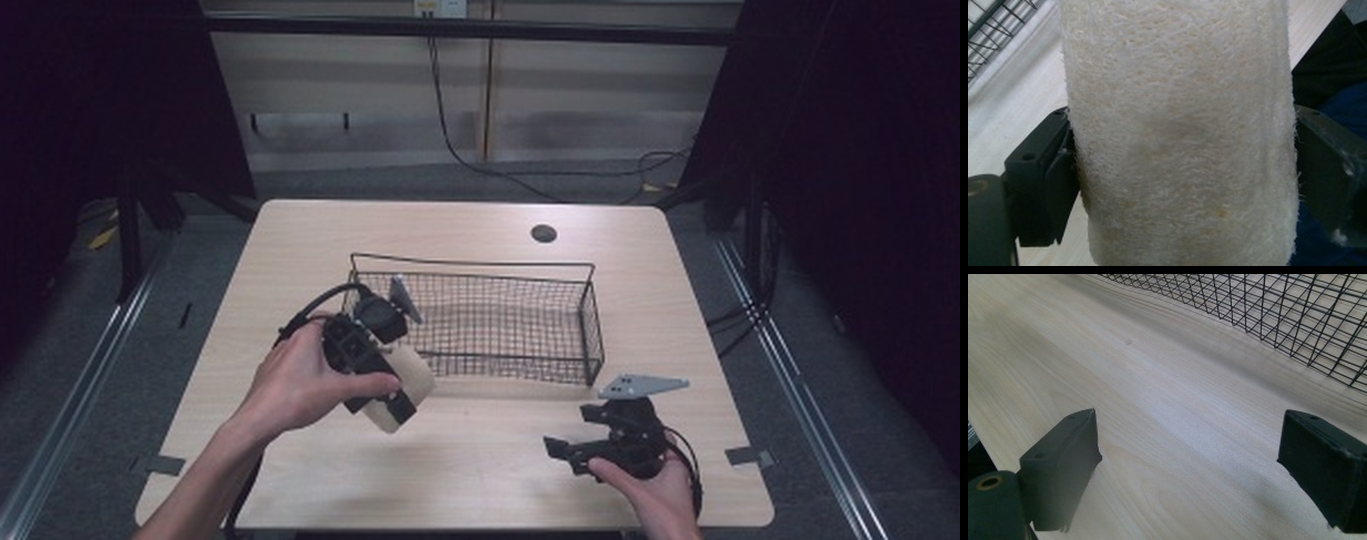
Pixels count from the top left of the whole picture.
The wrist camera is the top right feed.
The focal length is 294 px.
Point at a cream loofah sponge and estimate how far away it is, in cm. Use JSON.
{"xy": [1180, 104], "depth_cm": 6.4}
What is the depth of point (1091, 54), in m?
0.066
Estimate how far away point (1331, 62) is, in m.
0.339
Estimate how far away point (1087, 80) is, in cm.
6.8
